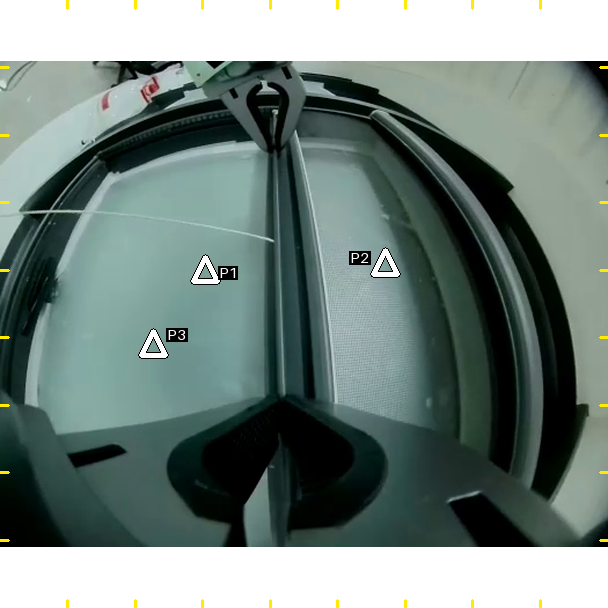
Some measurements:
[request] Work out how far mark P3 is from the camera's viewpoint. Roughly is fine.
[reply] About 154 millimeters.
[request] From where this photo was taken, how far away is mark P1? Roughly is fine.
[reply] About 197 millimeters.
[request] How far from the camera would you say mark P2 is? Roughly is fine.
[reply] About 241 millimeters.
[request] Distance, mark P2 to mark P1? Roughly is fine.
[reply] About 243 millimeters.
